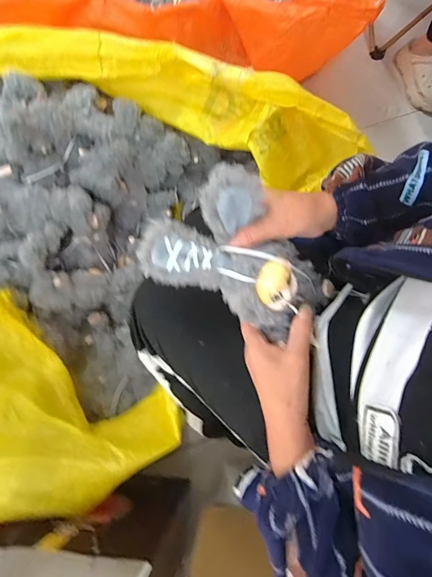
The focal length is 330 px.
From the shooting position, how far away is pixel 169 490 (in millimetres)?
728

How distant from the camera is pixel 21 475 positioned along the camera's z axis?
21.31 inches

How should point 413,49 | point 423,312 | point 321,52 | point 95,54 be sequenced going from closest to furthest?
point 423,312, point 95,54, point 321,52, point 413,49

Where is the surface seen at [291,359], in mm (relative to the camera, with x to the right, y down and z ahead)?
(77, 62, 345)

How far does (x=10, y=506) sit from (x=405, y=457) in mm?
547

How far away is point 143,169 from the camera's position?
0.75 meters

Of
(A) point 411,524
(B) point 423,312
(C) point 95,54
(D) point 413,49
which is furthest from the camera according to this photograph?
(D) point 413,49

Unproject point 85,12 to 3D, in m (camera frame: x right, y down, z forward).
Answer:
(-0.347, -0.742, 0.785)

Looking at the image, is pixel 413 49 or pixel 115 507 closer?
pixel 115 507

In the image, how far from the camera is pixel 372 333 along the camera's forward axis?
0.29m

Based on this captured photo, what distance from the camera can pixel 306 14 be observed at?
2.041 ft

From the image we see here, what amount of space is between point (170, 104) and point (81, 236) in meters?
0.36

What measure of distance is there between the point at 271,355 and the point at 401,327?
135 mm

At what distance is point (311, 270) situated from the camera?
1.324 feet

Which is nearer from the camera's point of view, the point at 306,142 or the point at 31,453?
the point at 31,453

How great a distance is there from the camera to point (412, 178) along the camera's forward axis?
29.6 centimetres

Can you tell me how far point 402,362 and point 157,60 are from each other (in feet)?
2.33

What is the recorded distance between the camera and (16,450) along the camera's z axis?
54.8cm

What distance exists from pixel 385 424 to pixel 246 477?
0.33 metres

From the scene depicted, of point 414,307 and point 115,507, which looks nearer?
point 414,307

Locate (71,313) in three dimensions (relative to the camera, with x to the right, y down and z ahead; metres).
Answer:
(-0.291, 0.035, 0.737)

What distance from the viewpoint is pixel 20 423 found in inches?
22.58

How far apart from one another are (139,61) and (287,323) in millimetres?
624
